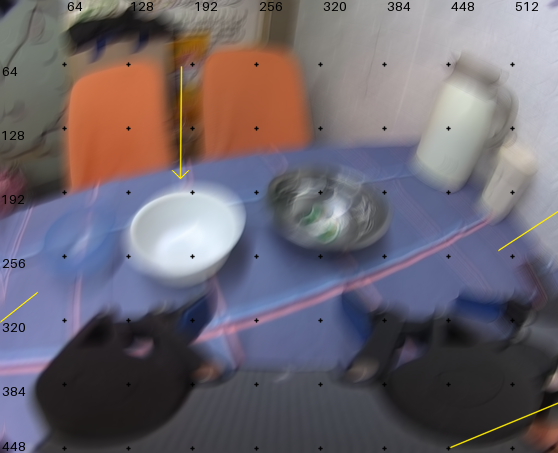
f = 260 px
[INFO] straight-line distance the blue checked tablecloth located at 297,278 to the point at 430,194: 12 inches.
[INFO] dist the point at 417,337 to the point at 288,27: 54 inches.
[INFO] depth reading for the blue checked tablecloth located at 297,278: 10 inches.
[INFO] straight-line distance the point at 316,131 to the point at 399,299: 38 inches.
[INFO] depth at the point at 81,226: 10 inches.
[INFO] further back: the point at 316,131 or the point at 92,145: The point at 316,131.
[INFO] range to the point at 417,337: 3 inches.
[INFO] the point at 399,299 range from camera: 10 inches.
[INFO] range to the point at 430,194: 16 inches.
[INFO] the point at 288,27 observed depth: 39 inches.
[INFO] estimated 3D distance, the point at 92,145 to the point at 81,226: 21 inches.
